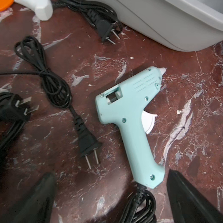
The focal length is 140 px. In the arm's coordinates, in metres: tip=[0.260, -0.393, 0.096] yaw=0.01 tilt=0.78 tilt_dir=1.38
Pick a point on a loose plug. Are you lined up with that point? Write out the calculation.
Loose plug: pixel (87, 145)
Going straight down, the gripper lands at: (97, 161)
Error right in the image ≈ -0.013 m
Error up in the image ≈ 0.017 m
Image right, in the arm's axes = (cos(yaw), sin(yaw)) = (cos(0.01), sin(0.01)) = (1.000, 0.010)
Image up, in the arm's axes = (-sin(yaw), cos(yaw)) = (-0.010, 1.000)
Move = error right × image right + error up × image up = -0.013 × (1.000, 0.010) + 0.017 × (-0.010, 1.000) = (-0.013, 0.017) m
Target = tip + move = (0.260, -0.393) + (-0.013, 0.017) = (0.247, -0.376) m
Distance to move = √((-0.013)² + 0.017²) = 0.021 m
Lined up (within 0.02 m)? 0.021 ≥ 0.02, so no
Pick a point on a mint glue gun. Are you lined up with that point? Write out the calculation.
Mint glue gun: pixel (128, 110)
Going straight down, the gripper lands at: (97, 161)
Error right in the image ≈ 0.033 m
Error up in the image ≈ 0.054 m
Image right, in the arm's axes = (cos(yaw), sin(yaw)) = (cos(0.01), sin(0.01)) = (1.000, 0.010)
Image up, in the arm's axes = (-sin(yaw), cos(yaw)) = (-0.010, 1.000)
Move = error right × image right + error up × image up = 0.033 × (1.000, 0.010) + 0.054 × (-0.010, 1.000) = (0.032, 0.054) m
Target = tip + move = (0.260, -0.393) + (0.032, 0.054) = (0.292, -0.339) m
Distance to move = √(0.032² + 0.054²) = 0.063 m
Lined up (within 0.02 m)? 0.063 ≥ 0.02, so no
